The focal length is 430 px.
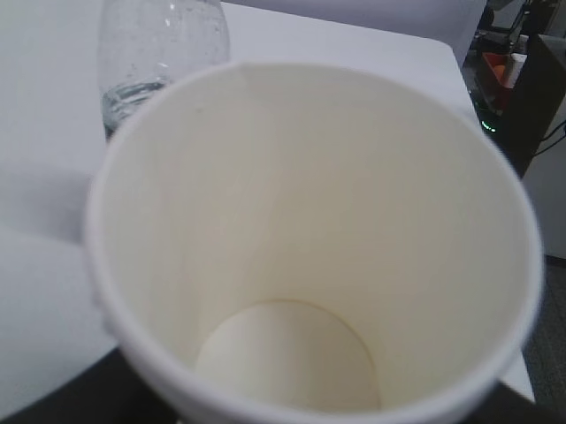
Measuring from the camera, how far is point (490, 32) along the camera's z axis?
9.374 feet

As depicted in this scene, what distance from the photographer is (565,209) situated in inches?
48.32

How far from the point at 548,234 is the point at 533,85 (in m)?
0.436

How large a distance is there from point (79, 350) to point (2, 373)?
0.029 meters

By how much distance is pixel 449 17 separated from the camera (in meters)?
0.655

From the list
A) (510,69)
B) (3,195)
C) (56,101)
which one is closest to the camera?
(3,195)

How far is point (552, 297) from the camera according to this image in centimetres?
123.3

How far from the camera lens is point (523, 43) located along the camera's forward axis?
1.887 meters

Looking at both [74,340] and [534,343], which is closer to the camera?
[74,340]

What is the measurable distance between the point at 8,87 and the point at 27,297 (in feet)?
0.776

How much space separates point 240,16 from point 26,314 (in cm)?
49.7

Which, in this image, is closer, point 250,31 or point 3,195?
point 3,195

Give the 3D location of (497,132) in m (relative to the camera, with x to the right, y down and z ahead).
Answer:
(0.703, -0.213, 1.437)

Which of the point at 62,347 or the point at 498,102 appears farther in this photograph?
the point at 498,102

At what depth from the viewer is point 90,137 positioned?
0.322m

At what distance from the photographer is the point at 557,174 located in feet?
3.841

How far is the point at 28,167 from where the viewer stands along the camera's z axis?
0.286 meters

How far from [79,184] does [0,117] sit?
109 millimetres

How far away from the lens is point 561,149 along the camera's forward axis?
44.47 inches

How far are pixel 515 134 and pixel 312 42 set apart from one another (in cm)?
98.9

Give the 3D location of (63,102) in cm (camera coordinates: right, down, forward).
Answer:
(-17.9, -7.7, 35.7)

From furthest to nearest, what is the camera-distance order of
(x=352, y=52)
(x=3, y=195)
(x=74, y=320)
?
(x=352, y=52)
(x=3, y=195)
(x=74, y=320)

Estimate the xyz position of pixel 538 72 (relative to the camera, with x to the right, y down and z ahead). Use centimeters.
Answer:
(70.4, -34.5, 121.2)
